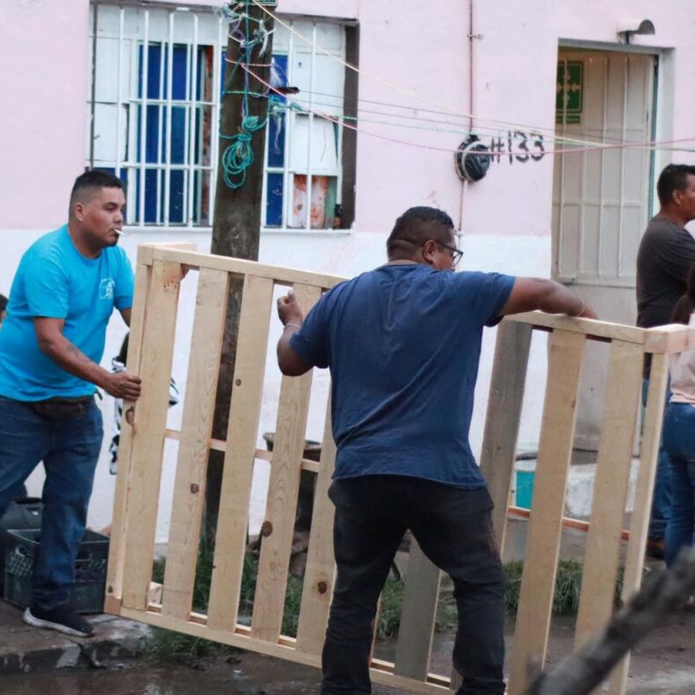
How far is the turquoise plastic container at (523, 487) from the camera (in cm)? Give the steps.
Endpoints: (525, 469), (522, 508)
Real size ≈ 21.6 cm
Size in the image = √((525 − 522)² + (508 − 469)²) = 39 px
Focal length ≈ 2910 px
Distance = focal length × real size ÷ size in the image = 2910 × 21.6 ÷ 39 = 1611.7 cm
